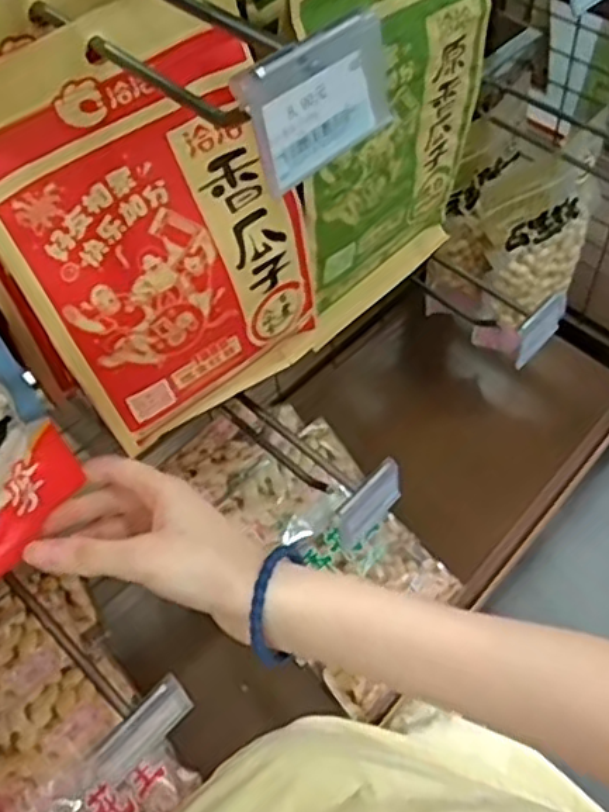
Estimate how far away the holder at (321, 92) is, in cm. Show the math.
Endpoints: (233, 93), (380, 23)
Actual span ≈ 4.4 cm
Apparent span = √((380 − 233)² + (93 − 23)²) = 163 px
Focal length ≈ 800 px
Distance from the camera = focal length × actual span ÷ apparent span = 800 × 4.4 ÷ 163 = 21.6 cm
